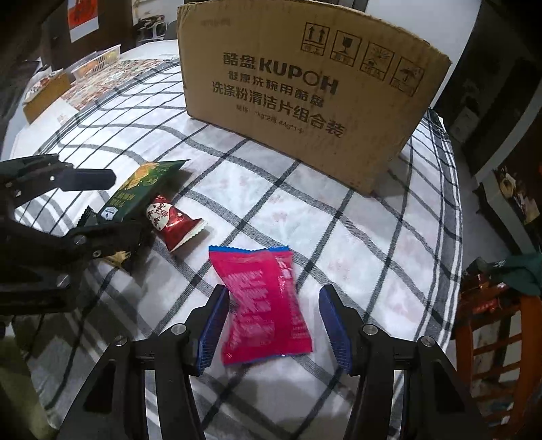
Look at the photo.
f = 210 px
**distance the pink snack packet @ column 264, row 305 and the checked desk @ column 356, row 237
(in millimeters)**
98 mm

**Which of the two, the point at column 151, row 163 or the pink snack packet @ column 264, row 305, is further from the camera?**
the point at column 151, row 163

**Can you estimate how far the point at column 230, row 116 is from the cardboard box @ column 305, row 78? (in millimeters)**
97 mm

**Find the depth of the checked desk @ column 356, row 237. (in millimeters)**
166 mm

